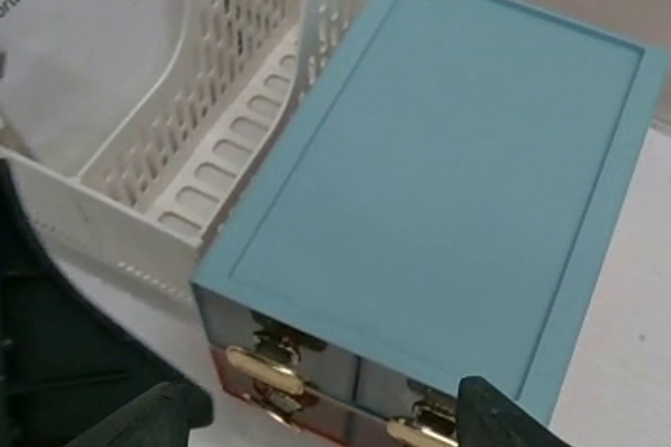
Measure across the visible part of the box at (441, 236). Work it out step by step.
Real span: about 15.9 cm
Opposite edges: (259, 172), (590, 289)
Apparent span = sqrt((590 - 259)^2 + (289 - 172)^2) = 351 px
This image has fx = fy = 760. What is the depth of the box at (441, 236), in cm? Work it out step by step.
Distance from the camera = focal length * real span / apparent span = 760 * 15.9 / 351 = 34.4 cm
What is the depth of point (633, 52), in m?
0.401
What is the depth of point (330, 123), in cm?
36.9
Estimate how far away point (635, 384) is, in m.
0.472
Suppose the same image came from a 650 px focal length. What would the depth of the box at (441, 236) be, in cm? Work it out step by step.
Distance from the camera = focal length * real span / apparent span = 650 * 15.9 / 351 = 29.4 cm
